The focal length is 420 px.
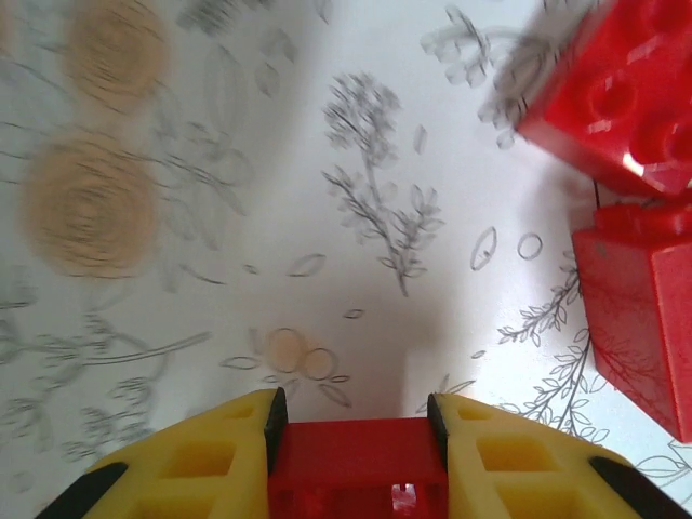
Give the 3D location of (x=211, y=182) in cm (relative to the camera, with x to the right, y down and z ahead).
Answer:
(-3.6, -2.0, 10.9)

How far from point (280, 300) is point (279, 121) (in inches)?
1.80

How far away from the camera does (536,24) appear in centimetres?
9.6

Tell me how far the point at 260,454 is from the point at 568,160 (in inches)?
3.57

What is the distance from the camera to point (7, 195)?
11.4cm

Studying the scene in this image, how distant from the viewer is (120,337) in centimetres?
11.8

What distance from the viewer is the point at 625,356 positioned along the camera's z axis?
0.091 m

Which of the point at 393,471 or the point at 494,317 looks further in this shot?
the point at 494,317

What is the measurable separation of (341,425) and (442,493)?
0.026 m

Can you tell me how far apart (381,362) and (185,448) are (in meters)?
0.057

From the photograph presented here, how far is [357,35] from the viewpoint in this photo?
3.93 inches

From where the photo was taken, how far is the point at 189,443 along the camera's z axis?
0.226ft

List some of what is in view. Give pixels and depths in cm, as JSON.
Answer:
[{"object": "red lego", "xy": [358, 467], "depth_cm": 7.3}, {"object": "tabletop", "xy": [324, 216], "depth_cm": 10.8}]

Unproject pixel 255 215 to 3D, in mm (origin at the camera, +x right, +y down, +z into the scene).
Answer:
(-24, -12, 109)

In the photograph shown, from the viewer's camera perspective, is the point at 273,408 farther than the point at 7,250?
No

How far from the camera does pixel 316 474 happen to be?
7.3 centimetres

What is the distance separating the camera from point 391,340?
0.367 ft

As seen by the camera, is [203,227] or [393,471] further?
[203,227]
